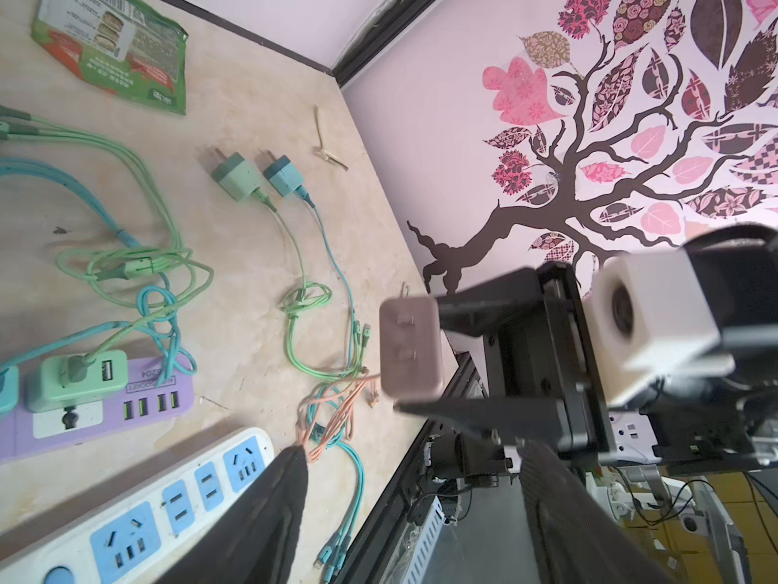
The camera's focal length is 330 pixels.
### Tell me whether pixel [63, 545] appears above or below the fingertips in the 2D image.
Pixel [63, 545] appears below the fingertips in the 2D image.

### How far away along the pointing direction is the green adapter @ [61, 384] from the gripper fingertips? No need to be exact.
Looks like 9 centimetres.

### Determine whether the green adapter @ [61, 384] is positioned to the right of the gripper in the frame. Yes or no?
no

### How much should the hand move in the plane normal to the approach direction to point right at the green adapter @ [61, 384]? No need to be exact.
Move 21 centimetres to the left and 5 centimetres down.

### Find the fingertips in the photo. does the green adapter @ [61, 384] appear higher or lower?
In the photo, the green adapter @ [61, 384] appears higher than the fingertips.

